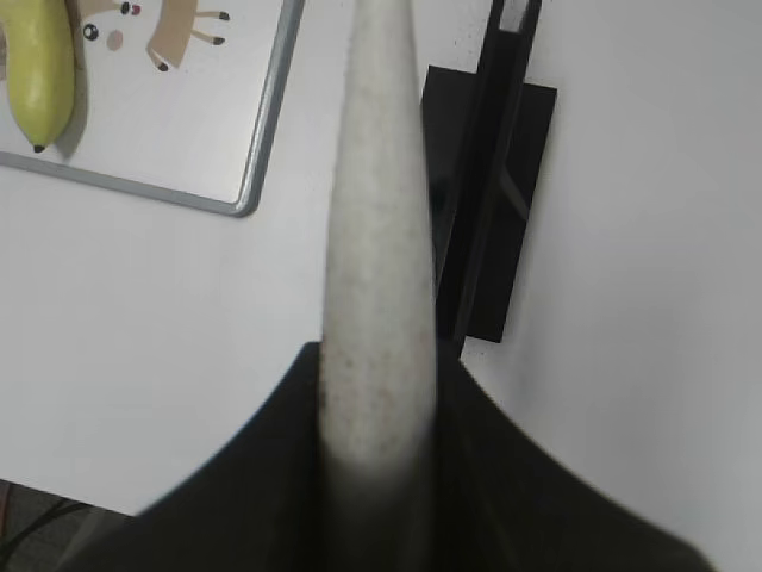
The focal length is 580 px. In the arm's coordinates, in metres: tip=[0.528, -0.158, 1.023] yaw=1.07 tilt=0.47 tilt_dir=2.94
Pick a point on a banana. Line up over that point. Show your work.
Banana: pixel (36, 24)
Spot straight below the gripper: (377, 386)
Error right in the picture ≈ -0.224 m
Error up in the picture ≈ 0.170 m
Picture right, in the arm's axes = (cos(yaw), sin(yaw)) = (cos(1.07), sin(1.07)) = (0.480, 0.877)
Picture up, in the arm's axes = (-sin(yaw), cos(yaw)) = (-0.877, 0.480)
Move = error right * picture right + error up * picture up = -0.224 * (0.480, 0.877) + 0.170 * (-0.877, 0.480) = (-0.257, -0.115) m
New position = tip + move = (0.528, -0.158) + (-0.257, -0.115) = (0.271, -0.273) m
Length of the move = sqrt((-0.257)^2 + (-0.115)^2) = 0.282 m
Lined up already (within 0.02 m)? 0.282 >= 0.02, so no
